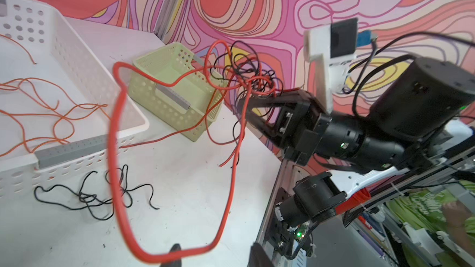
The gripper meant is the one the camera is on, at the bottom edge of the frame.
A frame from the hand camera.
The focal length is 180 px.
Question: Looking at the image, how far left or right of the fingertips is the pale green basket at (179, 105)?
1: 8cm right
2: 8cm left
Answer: 2

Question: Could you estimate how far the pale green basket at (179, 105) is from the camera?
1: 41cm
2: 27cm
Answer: 1

